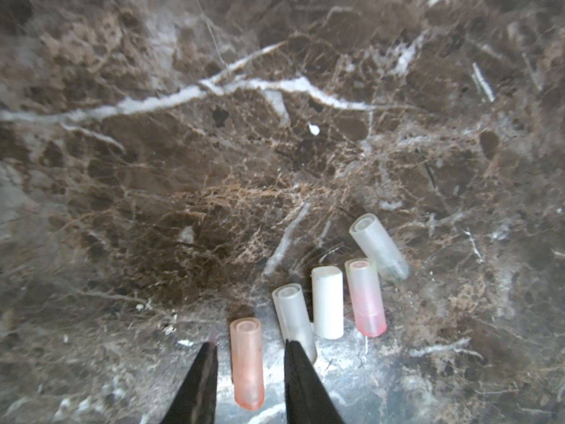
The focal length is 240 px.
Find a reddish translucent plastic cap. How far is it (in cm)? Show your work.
Pixel: (247, 361)
Opposite edges: (231, 364), (263, 363)
Span in the image = √((263 - 231)² + (364 - 363)²) = 32 px
True span ≈ 1.5 cm
Depth = focal length × true span / span in the image = 240 × 1.5 / 32 = 11.2 cm
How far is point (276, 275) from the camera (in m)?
0.129
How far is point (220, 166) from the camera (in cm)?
11.9
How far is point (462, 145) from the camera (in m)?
0.150
